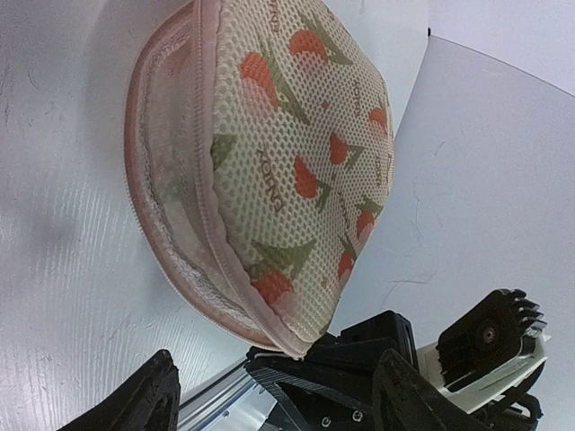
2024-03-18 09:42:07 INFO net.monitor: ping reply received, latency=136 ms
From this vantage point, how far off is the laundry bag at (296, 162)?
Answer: 12 cm.
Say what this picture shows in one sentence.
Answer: The picture shows a black gripper next to a cream mesh pouch with pink edging and an orange-red and green print on a light grey surface.
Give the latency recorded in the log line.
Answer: The recorded latency is 136 ms.
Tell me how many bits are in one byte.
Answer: One byte has eight bits.
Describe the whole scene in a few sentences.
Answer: A pale mesh pouch with pink trim, a zipper and a print of orange-red fruit or vegetables with green leaves rests on a light grey surface. Black mechanical gripper parts reach in from the bottom of the picture, close to the lower end of the pouch. A plain pale surface fills the right side.
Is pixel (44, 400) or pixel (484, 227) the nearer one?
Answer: Pixel (44, 400), I think.
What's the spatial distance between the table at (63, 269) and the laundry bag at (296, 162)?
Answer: Estimated: 10 cm.
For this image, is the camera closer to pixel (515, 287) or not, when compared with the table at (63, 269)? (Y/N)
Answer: N
